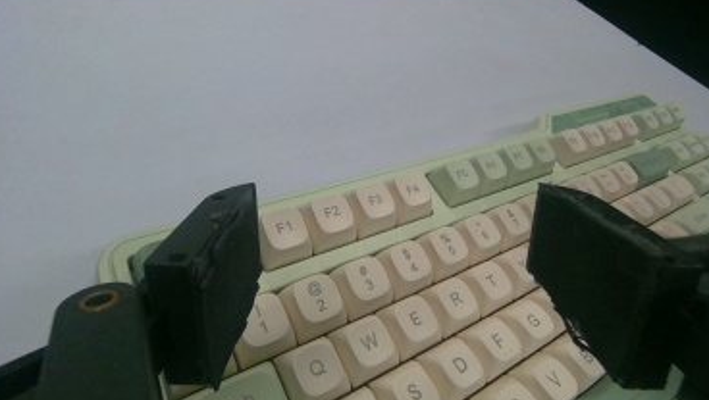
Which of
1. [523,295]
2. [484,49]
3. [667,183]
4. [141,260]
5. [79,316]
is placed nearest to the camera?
[79,316]

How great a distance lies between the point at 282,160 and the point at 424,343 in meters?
0.120

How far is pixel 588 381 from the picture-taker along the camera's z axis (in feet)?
0.457

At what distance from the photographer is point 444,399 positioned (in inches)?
4.92

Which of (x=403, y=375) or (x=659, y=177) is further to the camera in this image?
(x=659, y=177)

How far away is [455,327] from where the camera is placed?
0.462ft

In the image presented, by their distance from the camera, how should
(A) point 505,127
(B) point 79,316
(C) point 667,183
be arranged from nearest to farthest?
(B) point 79,316
(C) point 667,183
(A) point 505,127

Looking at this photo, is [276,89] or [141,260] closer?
[141,260]

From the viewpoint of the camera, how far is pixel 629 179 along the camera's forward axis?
21.9 centimetres

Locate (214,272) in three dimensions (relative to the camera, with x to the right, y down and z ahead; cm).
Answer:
(-2.4, 1.2, 7.1)

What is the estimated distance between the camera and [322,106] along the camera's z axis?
0.832 ft

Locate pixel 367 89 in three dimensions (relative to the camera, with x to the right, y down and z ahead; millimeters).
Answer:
(8, -74, 278)

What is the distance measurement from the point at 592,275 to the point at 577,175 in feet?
0.490

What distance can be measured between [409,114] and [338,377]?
0.191m

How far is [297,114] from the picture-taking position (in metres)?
0.243

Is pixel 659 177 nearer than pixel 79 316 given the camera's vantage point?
No

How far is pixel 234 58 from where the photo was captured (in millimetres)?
264

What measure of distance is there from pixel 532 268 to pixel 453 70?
0.846 ft

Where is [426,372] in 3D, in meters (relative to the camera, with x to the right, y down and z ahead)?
(0.023, 0.054, 0.130)

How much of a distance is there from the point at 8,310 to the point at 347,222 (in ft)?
0.384

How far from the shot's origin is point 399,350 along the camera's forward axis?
13.1 centimetres

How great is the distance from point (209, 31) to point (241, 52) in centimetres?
3.1

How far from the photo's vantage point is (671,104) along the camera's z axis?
0.939 ft
